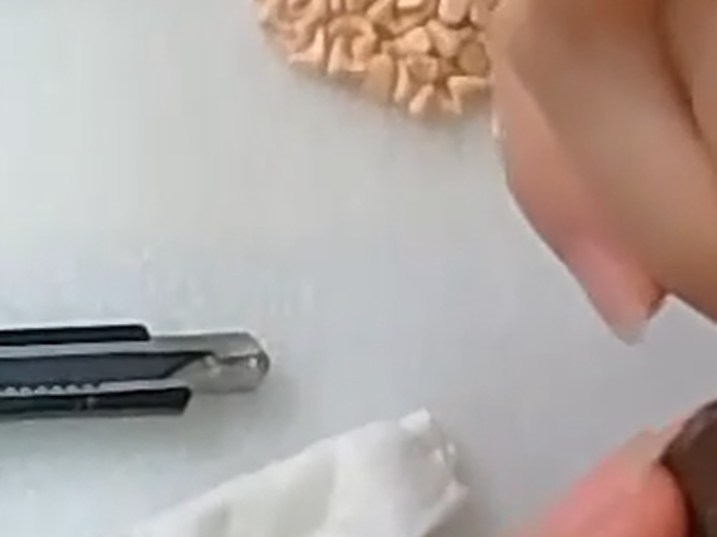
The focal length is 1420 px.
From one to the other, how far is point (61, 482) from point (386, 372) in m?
0.06

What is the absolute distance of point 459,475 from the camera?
237 mm

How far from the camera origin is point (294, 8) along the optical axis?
261 millimetres

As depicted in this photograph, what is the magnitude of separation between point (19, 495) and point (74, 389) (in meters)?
0.02

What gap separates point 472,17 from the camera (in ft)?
0.85

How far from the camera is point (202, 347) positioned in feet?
0.77

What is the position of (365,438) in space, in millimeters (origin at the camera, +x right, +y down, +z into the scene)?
(1, 28, 234)

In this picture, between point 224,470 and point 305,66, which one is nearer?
point 224,470

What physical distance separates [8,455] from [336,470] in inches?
2.12

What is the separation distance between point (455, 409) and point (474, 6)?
73 millimetres

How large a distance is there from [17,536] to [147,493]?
22 mm

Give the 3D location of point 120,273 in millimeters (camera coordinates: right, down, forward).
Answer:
(-41, 1, 242)

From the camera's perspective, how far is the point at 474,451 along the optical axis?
0.24 metres

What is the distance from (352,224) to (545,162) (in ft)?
0.34

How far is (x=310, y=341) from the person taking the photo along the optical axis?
0.24 m

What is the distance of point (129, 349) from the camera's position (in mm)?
233

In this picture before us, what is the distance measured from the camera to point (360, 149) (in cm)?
26.0

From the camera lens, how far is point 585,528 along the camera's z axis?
0.13 meters

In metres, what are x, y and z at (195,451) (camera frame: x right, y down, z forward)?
(-0.027, 0.030, 0.234)
